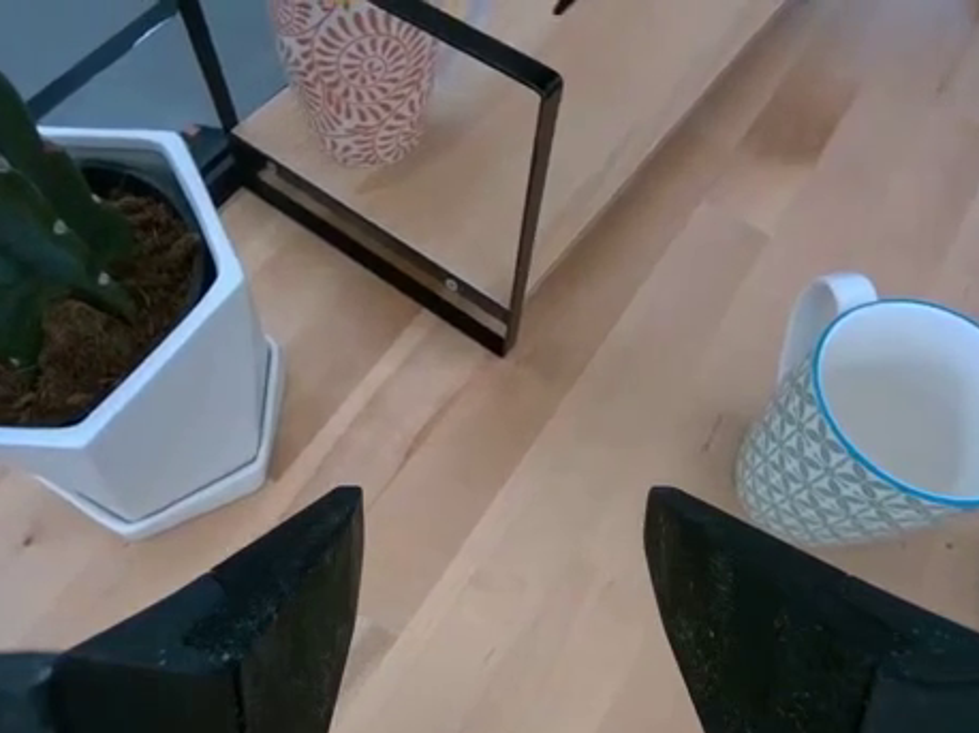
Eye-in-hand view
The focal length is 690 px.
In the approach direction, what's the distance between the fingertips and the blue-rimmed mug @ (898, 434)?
Along the gripper's pointing direction, the blue-rimmed mug @ (898, 434) lies ahead of the fingertips by 0.180 m.
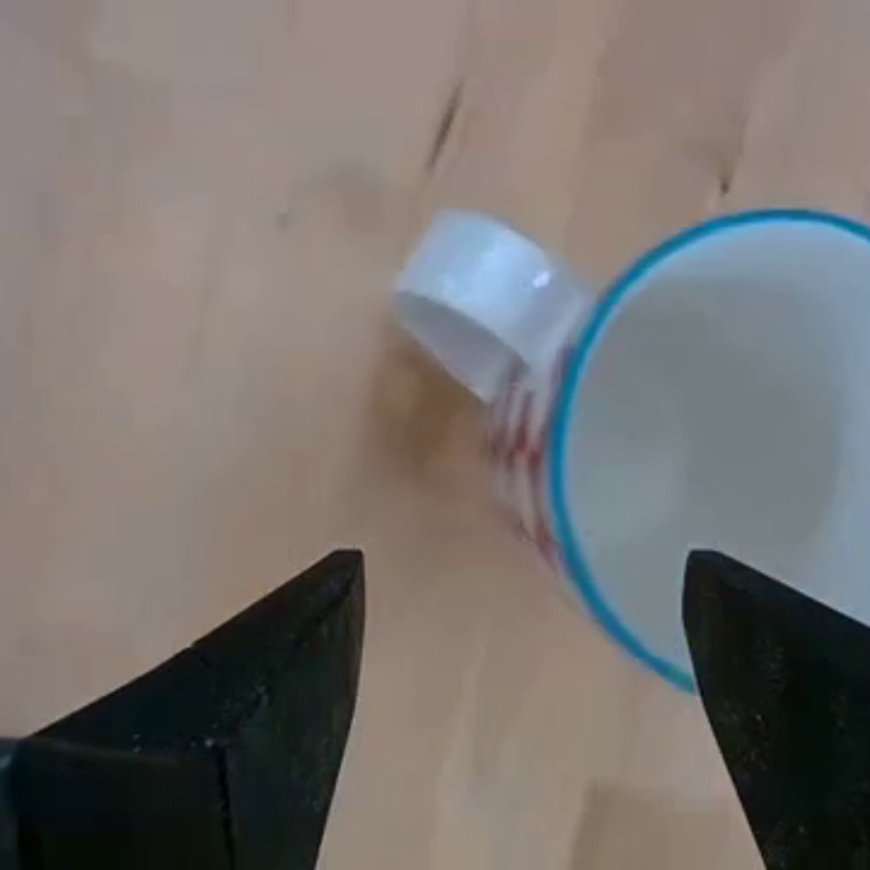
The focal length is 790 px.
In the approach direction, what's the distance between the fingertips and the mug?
Along the gripper's pointing direction, the mug lies ahead of the fingertips by 0.129 m.
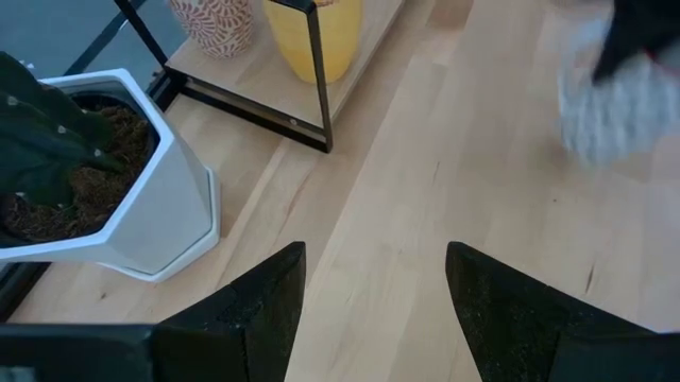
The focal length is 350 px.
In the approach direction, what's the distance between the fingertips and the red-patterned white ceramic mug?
Along the gripper's pointing direction, the red-patterned white ceramic mug lies ahead of the fingertips by 0.266 m.
